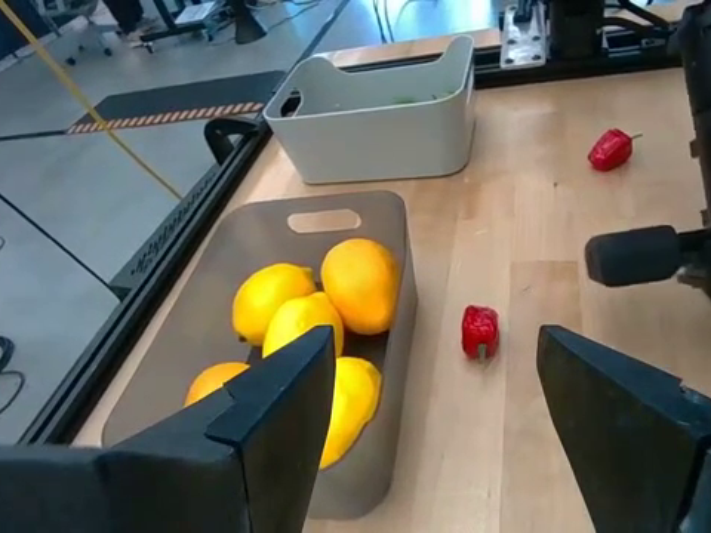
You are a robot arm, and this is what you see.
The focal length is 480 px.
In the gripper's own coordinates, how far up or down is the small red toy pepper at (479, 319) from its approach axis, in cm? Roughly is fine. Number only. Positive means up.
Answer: -8
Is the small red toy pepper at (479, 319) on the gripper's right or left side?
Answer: right
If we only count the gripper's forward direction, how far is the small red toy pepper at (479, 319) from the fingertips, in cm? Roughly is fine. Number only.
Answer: 18
